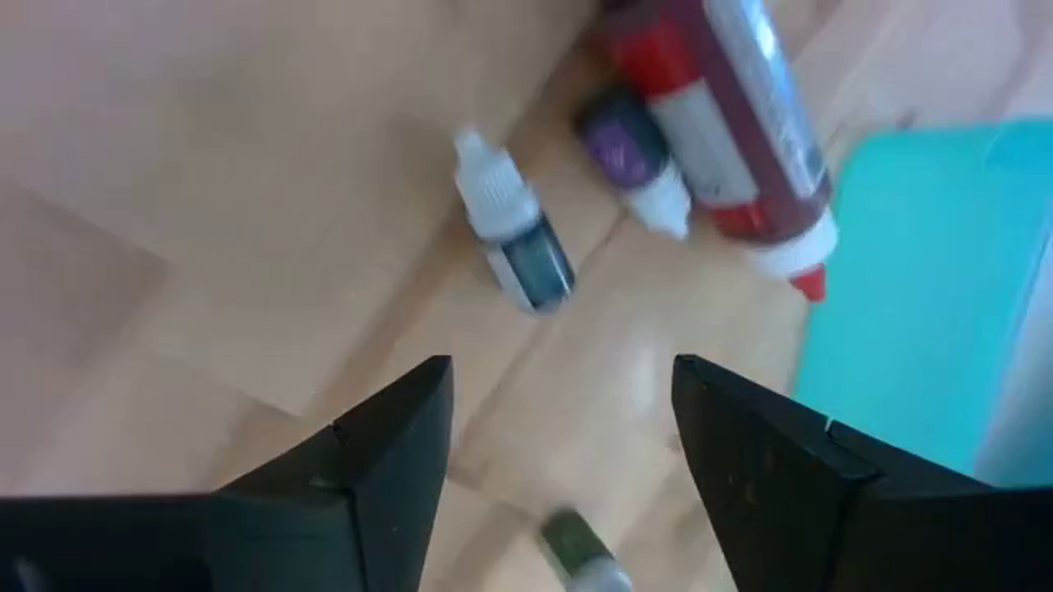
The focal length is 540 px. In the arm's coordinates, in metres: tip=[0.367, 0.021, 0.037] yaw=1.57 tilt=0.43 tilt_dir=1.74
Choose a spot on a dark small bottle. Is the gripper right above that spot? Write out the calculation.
Dark small bottle: at (517, 247)
Spot straight below the gripper: (489, 313)
Offset right in the picture ≈ 0.002 m
Offset up in the picture ≈ 0.022 m
Picture right, in the arm's axes = (cos(yaw), sin(yaw)) = (cos(1.57), sin(1.57)) = (0.001, 1.000)
Picture up, in the arm's axes = (-sin(yaw), cos(yaw)) = (-1.000, 0.001)
Move = offset right * picture right + offset up * picture up = 0.002 * (0.001, 1.000) + 0.022 * (-1.000, 0.001) = (-0.022, 0.002) m
Target = tip + move = (0.367, 0.021) + (-0.022, 0.002) = (0.345, 0.023) m
Length of the move = sqrt((-0.022)^2 + 0.002^2) = 0.022 m
Lined up (within 0.02 m)? 0.022 >= 0.02, so no
